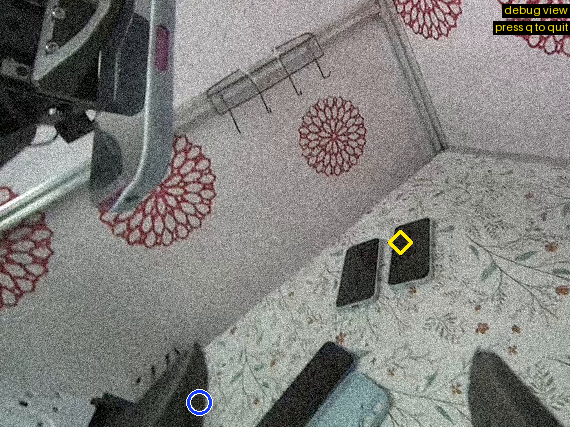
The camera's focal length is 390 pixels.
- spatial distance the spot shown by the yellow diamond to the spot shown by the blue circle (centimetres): 61.1
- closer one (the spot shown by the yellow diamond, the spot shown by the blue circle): spot shown by the blue circle
